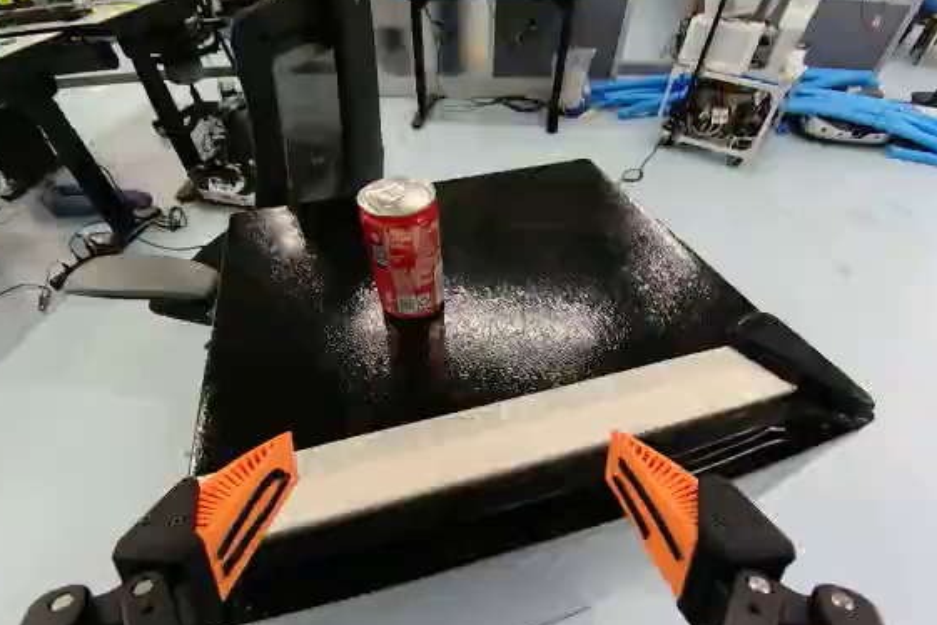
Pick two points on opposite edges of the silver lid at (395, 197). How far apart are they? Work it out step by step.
Actual size ≈ 5.3 cm
Opposite edges: (358, 197), (433, 197)
Size in pixels = 433 - 358 = 75 px
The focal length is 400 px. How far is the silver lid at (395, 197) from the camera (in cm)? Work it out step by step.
Distance from the camera = focal length × actual size / size in pixels = 400 × 5.3 / 75 = 28.3 cm
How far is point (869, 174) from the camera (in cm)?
215.3
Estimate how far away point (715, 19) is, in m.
1.840
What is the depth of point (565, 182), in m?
0.499
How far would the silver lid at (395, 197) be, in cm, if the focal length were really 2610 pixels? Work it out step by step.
Distance from the camera = focal length × actual size / size in pixels = 2610 × 5.3 / 75 = 184.4 cm
